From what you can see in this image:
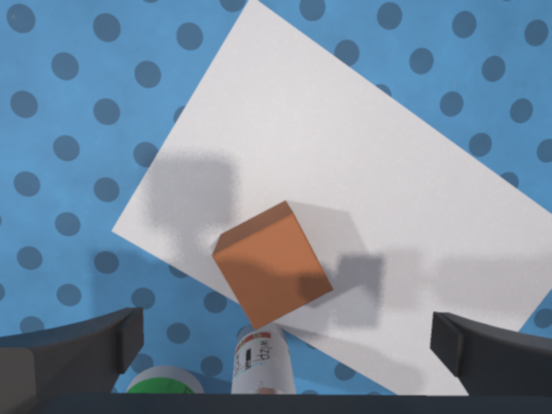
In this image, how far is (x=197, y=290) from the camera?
0.273m

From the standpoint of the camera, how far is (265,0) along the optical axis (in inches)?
9.49

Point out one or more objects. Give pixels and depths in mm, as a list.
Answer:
- bottle [262, 362]: 225 mm
- cube [270, 265]: 212 mm

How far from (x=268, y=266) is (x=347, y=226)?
8.9 centimetres

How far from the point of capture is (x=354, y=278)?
280mm

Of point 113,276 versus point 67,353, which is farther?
point 113,276

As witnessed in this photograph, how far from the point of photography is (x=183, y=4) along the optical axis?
0.238 metres

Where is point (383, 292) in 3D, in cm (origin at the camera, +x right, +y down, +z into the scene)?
(9.1, 7.2, 28.3)

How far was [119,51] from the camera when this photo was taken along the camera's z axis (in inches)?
9.47

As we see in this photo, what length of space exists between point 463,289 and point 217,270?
0.686 ft

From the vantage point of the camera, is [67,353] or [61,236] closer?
[67,353]

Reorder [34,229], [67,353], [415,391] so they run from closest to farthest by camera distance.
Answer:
[67,353], [34,229], [415,391]

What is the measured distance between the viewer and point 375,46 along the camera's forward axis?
0.251 meters

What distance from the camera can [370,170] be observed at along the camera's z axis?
0.871ft

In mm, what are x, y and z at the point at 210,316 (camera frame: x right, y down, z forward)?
(-54, 91, 278)

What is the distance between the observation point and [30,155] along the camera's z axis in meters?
0.248

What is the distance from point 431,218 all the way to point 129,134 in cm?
24.6

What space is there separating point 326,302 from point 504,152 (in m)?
0.188
